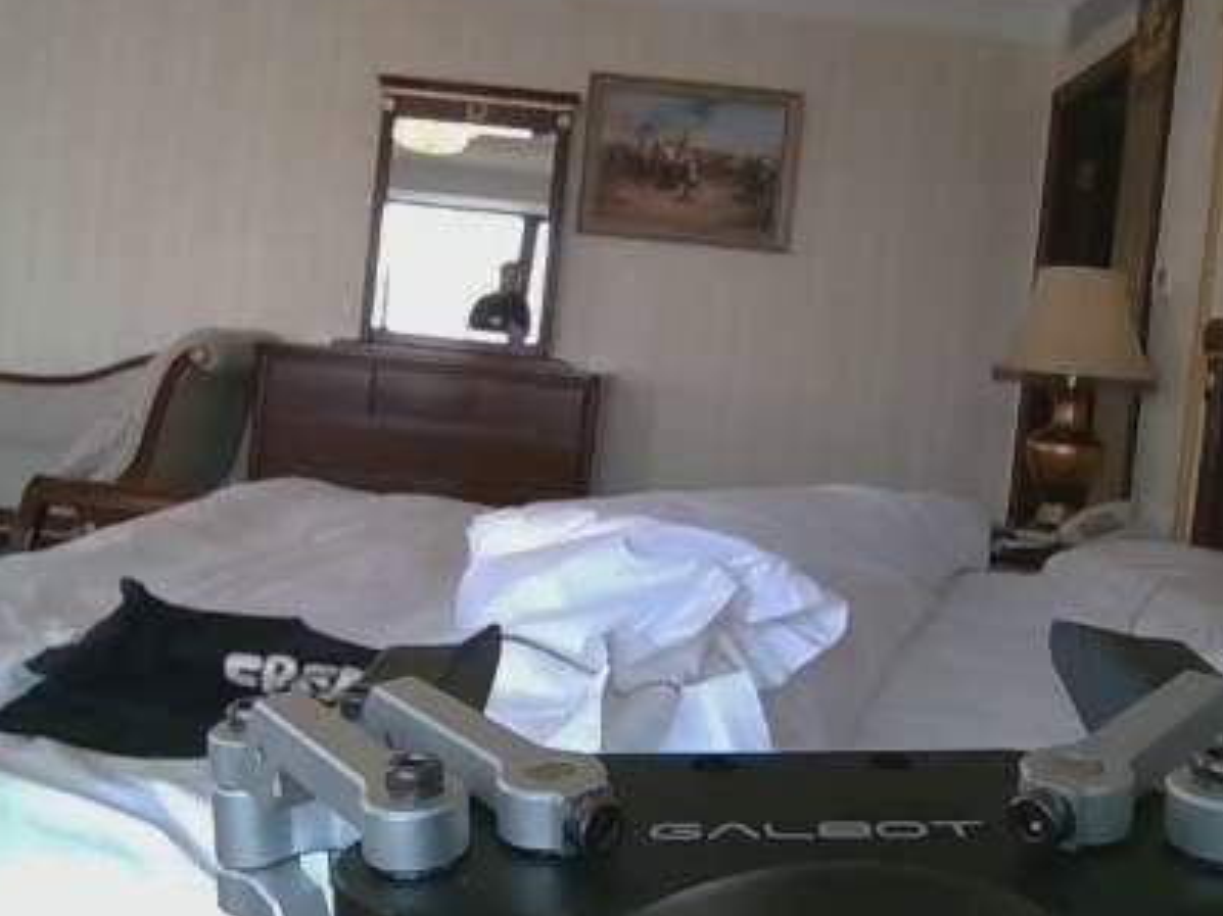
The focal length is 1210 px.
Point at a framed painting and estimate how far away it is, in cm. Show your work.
Location: (691, 163)
Edge pixels: (588, 153), (792, 172)
Span in pixels = √((792 - 588)² + (172 - 153)²) = 205 px
True span ≈ 74.6 cm
Depth = focal length × true span / span in pixels = 1210 × 74.6 / 205 = 440.3 cm
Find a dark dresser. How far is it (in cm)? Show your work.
Location: (485, 430)
Edge pixels: (254, 408), (593, 438)
Span in pixels = √((593 - 254)² + (438 - 408)²) = 340 px
True span ≈ 111.6 cm
Depth = focal length × true span / span in pixels = 1210 × 111.6 / 340 = 397.2 cm
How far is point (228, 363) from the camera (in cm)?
382.8
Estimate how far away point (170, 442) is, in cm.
376.4
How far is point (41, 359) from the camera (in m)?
4.35
